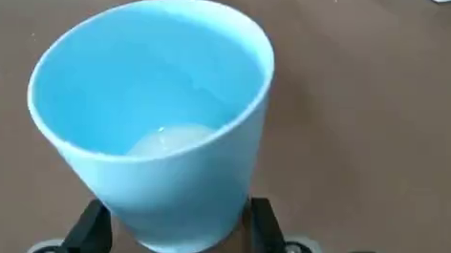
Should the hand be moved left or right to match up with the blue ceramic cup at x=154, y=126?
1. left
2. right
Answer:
1
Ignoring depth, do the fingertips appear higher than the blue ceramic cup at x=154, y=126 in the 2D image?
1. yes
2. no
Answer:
2
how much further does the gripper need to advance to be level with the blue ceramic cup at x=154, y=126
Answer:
0.8 inches
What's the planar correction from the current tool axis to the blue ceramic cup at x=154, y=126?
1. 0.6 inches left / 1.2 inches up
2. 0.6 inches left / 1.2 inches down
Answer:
1
